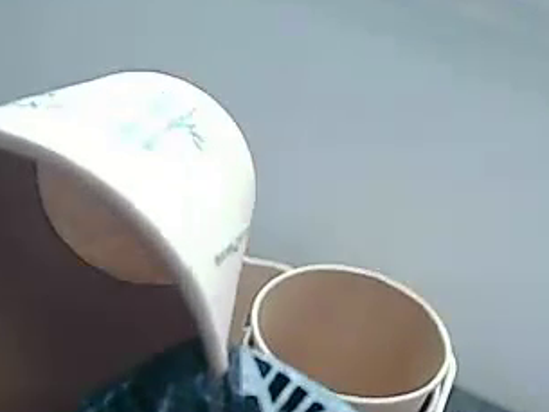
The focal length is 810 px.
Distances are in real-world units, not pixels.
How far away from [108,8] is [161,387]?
1.429 ft

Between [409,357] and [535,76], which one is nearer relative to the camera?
[409,357]

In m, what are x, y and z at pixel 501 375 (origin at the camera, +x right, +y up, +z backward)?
(0.148, -0.111, -0.531)

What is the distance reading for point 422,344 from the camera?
12.39 inches

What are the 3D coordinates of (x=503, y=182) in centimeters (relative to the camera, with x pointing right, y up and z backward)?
(13.3, 1.4, -47.4)

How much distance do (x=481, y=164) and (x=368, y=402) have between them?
0.239 metres

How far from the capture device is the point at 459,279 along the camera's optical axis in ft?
1.679

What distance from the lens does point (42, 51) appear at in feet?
1.782

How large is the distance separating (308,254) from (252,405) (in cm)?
43.3

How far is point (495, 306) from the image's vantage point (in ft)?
1.676

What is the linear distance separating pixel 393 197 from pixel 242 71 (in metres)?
0.122

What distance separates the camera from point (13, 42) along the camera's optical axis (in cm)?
54.8

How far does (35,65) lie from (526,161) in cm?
32.6

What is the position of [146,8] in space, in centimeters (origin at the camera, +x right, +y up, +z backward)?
(-7.9, 12.3, -50.2)

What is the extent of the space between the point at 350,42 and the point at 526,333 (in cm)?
21.4

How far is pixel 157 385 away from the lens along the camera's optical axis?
0.113m

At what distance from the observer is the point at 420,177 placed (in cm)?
48.9

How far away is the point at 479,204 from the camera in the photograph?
0.484 m

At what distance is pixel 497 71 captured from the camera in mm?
444
